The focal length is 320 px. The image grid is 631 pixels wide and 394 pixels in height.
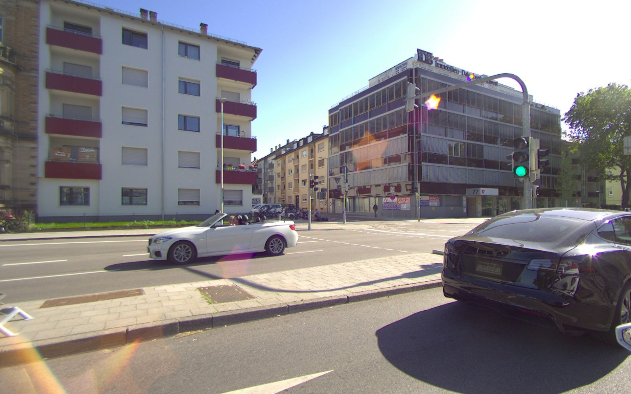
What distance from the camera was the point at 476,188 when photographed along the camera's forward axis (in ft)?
131

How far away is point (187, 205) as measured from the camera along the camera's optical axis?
2478cm

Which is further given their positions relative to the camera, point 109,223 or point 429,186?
point 429,186

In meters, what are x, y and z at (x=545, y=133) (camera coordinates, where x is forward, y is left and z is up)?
(52.29, -36.76, 10.21)

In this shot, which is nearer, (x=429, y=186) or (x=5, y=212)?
(x=5, y=212)

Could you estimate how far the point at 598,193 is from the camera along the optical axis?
208 feet

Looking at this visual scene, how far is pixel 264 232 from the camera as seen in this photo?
9.82 m

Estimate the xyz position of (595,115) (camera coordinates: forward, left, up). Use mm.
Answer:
(43232, -37088, 10809)

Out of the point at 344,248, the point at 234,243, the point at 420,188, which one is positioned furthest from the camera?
the point at 420,188

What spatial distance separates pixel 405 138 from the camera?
37.7 metres

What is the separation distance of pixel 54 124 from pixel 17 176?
3.68 metres

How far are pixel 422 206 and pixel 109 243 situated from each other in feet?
106

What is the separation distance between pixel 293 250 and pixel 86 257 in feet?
20.7

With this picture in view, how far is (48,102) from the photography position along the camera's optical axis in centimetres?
2144

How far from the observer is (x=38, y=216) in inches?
804

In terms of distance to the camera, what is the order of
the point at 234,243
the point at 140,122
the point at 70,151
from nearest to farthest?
the point at 234,243
the point at 70,151
the point at 140,122

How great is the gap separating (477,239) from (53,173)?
25.4m

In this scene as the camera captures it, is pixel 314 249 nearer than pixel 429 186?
Yes

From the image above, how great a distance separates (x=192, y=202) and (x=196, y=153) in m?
3.67

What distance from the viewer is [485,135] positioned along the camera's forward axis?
44202mm

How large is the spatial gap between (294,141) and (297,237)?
200 ft

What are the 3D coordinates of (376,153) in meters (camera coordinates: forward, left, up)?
(41.76, -7.60, 5.65)

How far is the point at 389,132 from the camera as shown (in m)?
40.1
